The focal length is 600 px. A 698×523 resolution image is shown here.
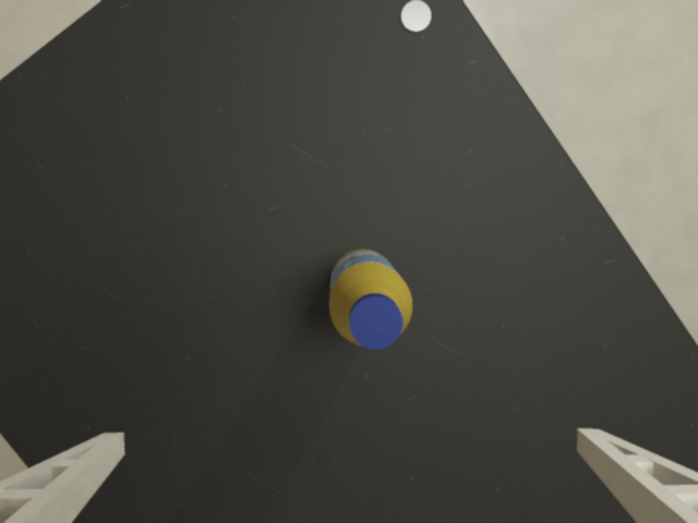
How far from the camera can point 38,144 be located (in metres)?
0.490

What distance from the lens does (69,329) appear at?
0.507m

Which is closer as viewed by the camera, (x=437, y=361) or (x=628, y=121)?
(x=437, y=361)

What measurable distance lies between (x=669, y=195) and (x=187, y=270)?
3.234 ft

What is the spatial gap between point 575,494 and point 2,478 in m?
1.118

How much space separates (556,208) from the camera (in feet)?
1.658

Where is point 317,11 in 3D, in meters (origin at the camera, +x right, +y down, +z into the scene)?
(-0.025, -0.201, 0.484)

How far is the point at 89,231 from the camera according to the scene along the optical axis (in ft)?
1.636

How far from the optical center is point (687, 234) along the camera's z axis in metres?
1.155

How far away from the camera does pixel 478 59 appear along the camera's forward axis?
491mm

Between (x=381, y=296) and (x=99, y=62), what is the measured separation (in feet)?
1.054

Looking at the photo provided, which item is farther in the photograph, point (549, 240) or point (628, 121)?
point (628, 121)

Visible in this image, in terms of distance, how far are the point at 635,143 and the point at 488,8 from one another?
0.370m

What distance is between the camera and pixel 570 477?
0.531m

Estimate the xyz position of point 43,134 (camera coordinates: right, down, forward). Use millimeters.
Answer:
(-252, -104, 489)

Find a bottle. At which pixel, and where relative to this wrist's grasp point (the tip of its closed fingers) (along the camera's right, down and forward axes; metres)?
(372,307), offset (0.013, -0.017, 0.193)

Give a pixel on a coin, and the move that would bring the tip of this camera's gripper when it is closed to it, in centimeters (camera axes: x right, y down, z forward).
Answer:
[416,15], offset (5.4, -24.0, 34.0)

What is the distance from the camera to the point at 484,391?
0.521 m
